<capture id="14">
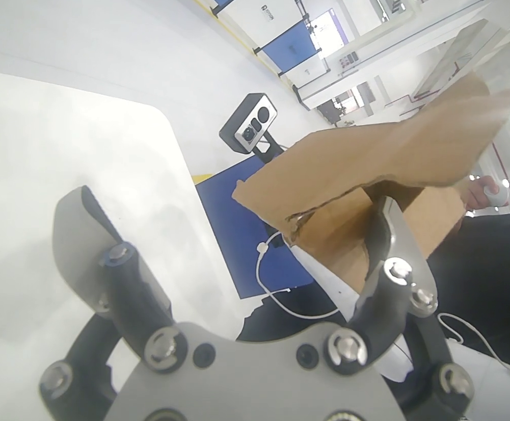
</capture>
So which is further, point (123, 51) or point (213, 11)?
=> Point (213, 11)
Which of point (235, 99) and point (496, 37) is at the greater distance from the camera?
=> Point (496, 37)
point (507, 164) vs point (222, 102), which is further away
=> Point (507, 164)
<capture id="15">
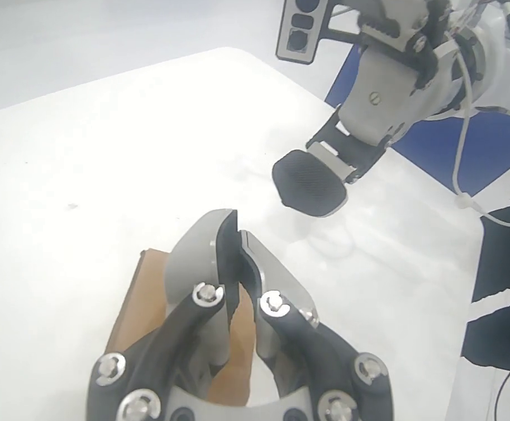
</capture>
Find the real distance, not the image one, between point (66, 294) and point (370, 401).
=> 0.24 meters
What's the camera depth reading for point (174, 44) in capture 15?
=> 1.94 meters
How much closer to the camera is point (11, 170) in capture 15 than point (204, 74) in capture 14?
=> 2.13 meters
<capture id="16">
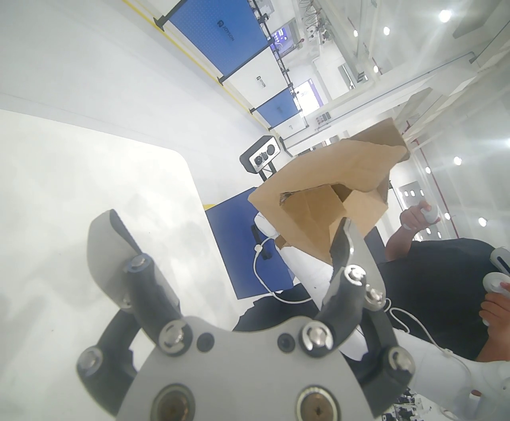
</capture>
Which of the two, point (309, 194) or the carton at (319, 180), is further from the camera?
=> Point (309, 194)
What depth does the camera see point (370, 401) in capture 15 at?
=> 0.06 meters
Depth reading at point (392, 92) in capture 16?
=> 4.42 meters
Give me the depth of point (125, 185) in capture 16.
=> 0.44 meters
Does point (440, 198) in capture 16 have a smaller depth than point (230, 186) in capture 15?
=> No
